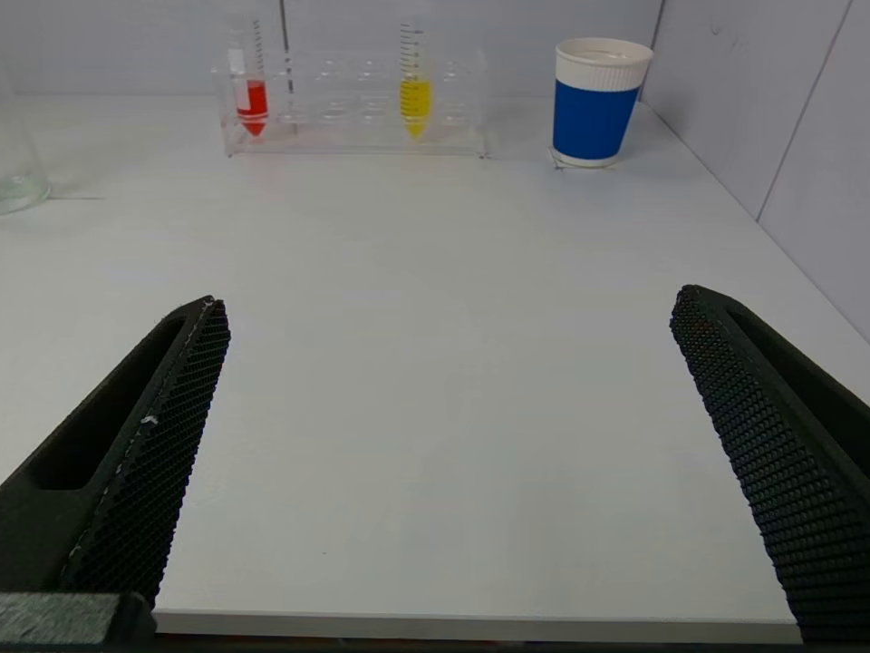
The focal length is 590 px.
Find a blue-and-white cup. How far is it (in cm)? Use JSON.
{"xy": [604, 64], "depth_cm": 45.5}
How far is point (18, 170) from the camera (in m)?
0.446
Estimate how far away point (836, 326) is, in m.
0.346
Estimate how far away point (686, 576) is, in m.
0.223
